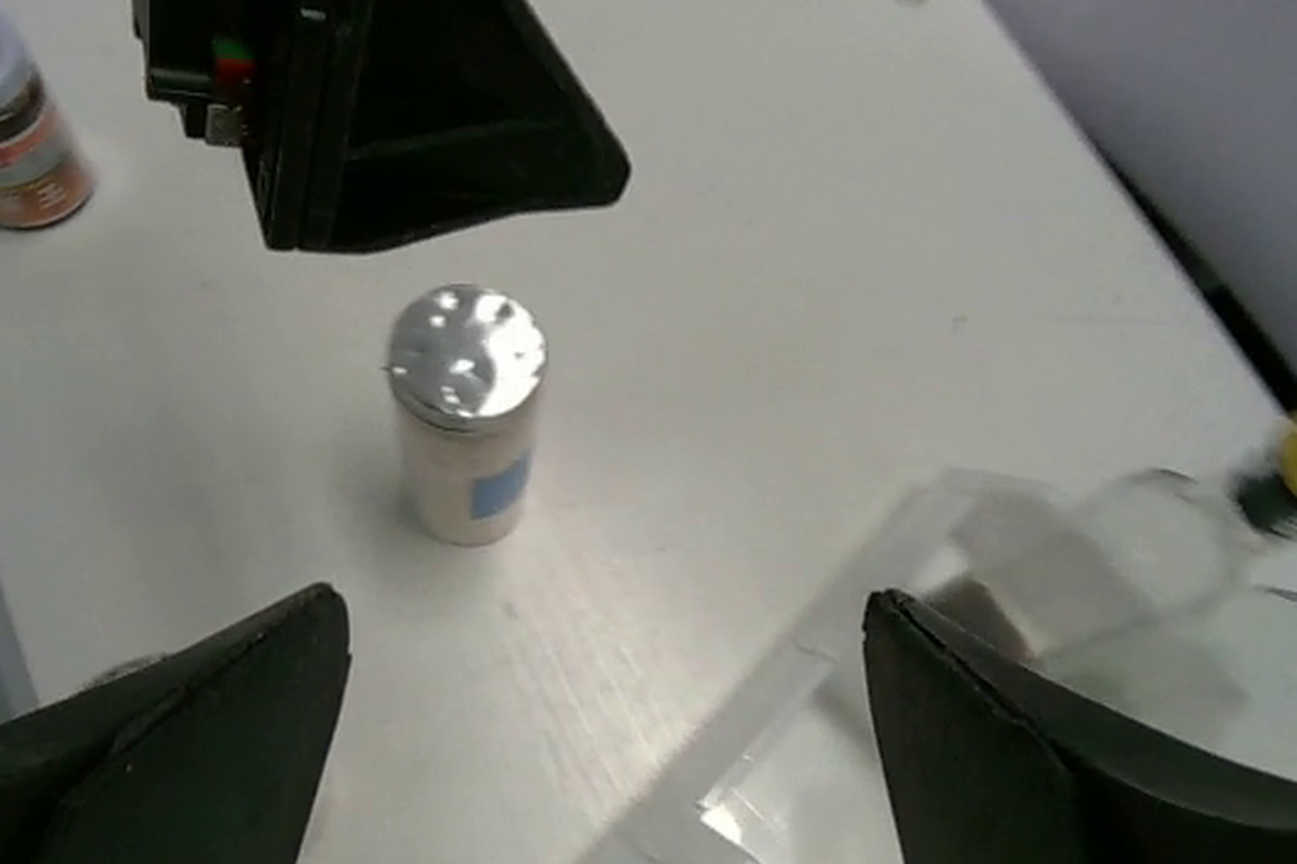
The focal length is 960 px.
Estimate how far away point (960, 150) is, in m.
0.63
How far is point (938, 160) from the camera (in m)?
0.62
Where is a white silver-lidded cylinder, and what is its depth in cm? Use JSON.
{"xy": [468, 351], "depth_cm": 35.7}
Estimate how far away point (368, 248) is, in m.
0.20
